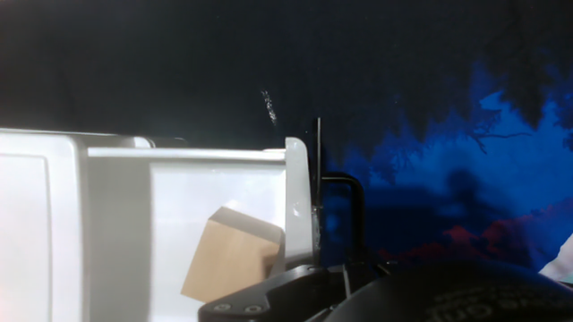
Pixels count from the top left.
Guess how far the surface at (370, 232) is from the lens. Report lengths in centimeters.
40.1
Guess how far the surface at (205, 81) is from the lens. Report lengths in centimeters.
39.8
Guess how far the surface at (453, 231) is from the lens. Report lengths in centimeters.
40.0
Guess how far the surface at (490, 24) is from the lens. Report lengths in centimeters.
38.9
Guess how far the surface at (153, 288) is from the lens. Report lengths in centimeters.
30.0
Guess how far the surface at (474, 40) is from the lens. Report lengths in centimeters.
39.0
